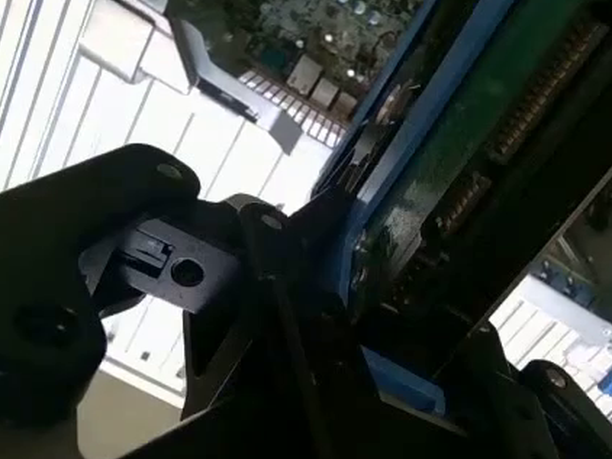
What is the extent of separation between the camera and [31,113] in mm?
519

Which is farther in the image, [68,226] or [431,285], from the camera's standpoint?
[431,285]

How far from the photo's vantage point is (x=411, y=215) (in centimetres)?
11.7

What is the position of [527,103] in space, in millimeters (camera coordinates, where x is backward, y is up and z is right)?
(-100, 22, 39)

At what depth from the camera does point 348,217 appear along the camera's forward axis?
0.462 feet

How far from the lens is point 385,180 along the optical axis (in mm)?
131

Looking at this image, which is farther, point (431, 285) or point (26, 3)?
point (26, 3)

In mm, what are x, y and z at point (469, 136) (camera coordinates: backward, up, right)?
(-109, 18, 31)

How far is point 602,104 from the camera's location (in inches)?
3.79

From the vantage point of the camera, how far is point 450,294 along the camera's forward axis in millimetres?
112

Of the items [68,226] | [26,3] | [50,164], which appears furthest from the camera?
[50,164]

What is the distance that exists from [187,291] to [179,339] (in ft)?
1.693

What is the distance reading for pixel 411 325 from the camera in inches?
4.53

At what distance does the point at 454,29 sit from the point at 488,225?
6.2 cm

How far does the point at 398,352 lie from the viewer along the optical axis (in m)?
0.117

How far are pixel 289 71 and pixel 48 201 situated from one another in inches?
14.41

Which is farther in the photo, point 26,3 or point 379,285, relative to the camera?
point 26,3

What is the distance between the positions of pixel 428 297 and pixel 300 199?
400mm

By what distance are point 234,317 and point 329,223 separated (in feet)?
0.125

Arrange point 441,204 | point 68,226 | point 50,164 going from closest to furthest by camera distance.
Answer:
1. point 68,226
2. point 441,204
3. point 50,164

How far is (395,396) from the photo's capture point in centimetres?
10.9

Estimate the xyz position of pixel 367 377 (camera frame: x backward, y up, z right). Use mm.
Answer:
(-85, -22, 9)

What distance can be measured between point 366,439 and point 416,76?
108mm
